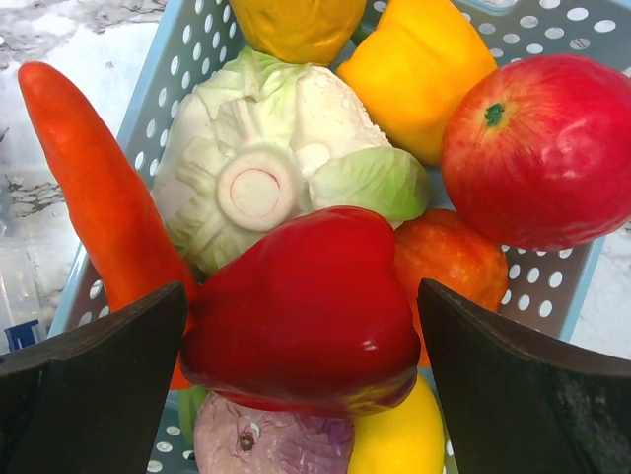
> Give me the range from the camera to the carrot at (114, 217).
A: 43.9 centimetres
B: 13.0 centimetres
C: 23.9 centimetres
B
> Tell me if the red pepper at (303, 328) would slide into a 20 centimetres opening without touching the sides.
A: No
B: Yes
B
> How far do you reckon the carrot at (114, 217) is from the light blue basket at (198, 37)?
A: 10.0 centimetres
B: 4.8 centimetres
A
